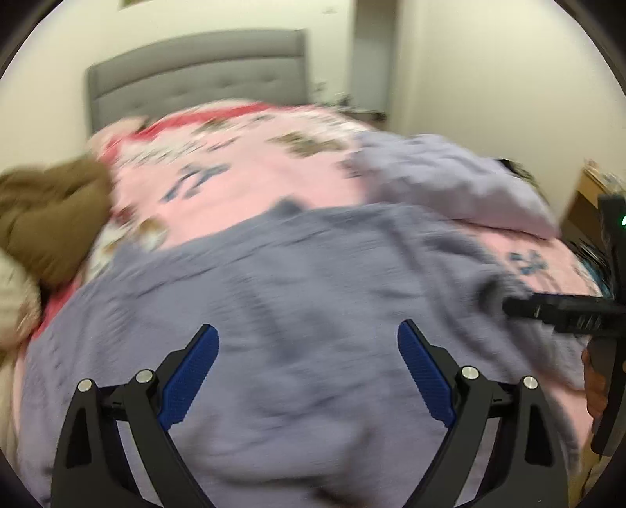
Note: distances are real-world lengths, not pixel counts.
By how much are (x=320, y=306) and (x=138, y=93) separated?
1637 mm

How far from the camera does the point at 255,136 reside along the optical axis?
682mm

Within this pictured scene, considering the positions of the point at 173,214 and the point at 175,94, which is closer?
the point at 173,214

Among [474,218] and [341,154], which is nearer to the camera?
[474,218]

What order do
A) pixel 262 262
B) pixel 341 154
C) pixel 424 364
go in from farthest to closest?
1. pixel 341 154
2. pixel 262 262
3. pixel 424 364

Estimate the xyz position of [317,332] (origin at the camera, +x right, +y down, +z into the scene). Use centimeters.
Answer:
(0.6, 6.0, 20.0)

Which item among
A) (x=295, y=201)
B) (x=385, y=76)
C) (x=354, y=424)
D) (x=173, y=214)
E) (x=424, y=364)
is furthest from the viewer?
(x=385, y=76)

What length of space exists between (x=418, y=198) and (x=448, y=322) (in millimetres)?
216

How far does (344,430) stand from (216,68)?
173.0 centimetres

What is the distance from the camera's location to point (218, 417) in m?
0.138

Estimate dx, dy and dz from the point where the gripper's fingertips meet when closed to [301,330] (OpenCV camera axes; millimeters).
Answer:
(-6, 23, 69)

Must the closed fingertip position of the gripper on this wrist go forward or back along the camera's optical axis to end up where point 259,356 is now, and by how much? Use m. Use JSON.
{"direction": "forward", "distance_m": 0.045}

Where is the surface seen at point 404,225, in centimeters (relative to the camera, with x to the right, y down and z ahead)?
(12.9, -5.1, 30.9)

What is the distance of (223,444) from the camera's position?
12.4cm

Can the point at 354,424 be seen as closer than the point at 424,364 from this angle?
No

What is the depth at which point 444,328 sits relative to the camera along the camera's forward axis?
0.213 metres

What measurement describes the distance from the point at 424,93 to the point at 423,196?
2542 millimetres

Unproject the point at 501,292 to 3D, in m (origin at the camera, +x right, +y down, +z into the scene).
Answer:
(0.223, 0.034, 0.212)

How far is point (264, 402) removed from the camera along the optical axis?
0.149m

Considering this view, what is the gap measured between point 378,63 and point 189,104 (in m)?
2.746

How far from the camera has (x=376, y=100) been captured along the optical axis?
2723mm

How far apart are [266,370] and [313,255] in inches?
5.29

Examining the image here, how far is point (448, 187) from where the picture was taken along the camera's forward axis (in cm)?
34.0

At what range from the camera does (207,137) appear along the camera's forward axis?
27.93 inches

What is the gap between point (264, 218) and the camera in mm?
294

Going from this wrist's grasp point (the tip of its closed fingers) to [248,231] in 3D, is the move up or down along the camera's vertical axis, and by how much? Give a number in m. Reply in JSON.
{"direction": "up", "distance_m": 0.071}

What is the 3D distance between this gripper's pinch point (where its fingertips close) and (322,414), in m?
0.074
